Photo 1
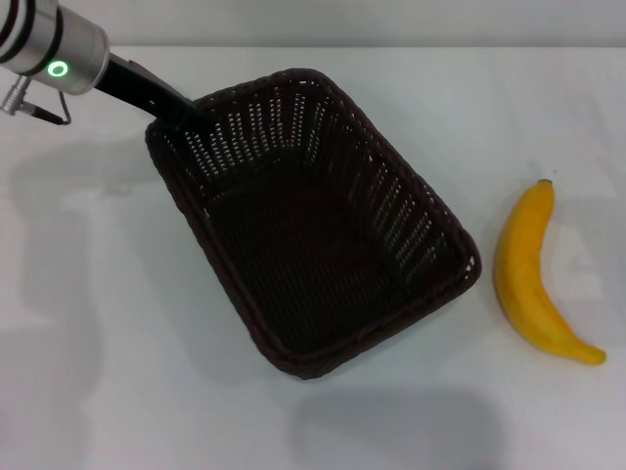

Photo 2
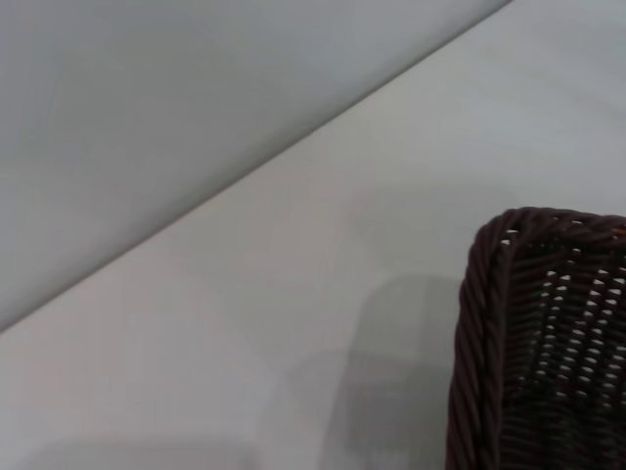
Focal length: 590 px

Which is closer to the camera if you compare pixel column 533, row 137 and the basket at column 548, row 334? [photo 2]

The basket at column 548, row 334.

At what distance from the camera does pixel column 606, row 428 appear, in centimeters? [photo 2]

29.7 centimeters.

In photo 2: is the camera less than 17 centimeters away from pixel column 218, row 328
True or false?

False.

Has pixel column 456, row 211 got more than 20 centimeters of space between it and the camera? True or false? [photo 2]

True.

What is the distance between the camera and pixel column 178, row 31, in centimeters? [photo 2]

27.6 centimeters.

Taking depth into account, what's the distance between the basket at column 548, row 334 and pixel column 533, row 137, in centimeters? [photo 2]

18.4 centimeters.

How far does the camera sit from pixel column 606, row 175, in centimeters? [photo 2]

41.0 centimeters.

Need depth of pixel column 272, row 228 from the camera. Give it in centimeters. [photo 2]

36.5 centimeters.

